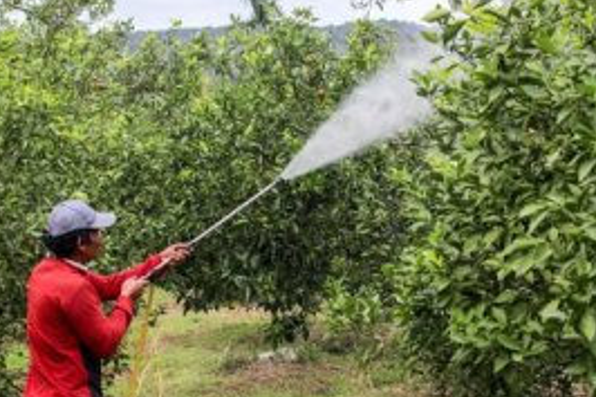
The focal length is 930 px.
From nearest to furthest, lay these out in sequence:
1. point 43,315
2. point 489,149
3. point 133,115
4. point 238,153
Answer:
point 489,149
point 43,315
point 238,153
point 133,115

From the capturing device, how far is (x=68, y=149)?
9.94m

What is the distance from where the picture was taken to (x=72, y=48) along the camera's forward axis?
11.9m

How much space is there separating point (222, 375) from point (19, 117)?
791 centimetres

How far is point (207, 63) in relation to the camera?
1096 centimetres

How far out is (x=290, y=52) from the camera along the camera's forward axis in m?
10.2

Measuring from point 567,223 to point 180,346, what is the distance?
15664 mm

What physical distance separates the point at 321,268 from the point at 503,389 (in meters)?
3.56

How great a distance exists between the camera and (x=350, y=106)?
1003cm

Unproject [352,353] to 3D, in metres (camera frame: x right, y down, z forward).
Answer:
(1.03, 2.88, 17.30)

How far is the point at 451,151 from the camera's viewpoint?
262 inches

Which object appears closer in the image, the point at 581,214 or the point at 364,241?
the point at 581,214

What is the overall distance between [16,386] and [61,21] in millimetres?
11479

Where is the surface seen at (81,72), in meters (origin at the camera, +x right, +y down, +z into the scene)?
(-3.05, -1.77, 13.38)

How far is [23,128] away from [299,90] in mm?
2892

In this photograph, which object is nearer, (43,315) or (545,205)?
(545,205)

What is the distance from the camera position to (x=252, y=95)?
996 cm

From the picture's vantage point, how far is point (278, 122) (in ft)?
32.6

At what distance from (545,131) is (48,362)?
11.4 feet

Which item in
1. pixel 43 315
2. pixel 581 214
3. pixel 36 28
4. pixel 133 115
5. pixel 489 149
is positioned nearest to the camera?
pixel 581 214

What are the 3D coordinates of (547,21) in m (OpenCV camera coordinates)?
(1.23, -0.87, 4.56)

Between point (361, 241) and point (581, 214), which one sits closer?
point (581, 214)

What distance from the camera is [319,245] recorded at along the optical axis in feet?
32.6
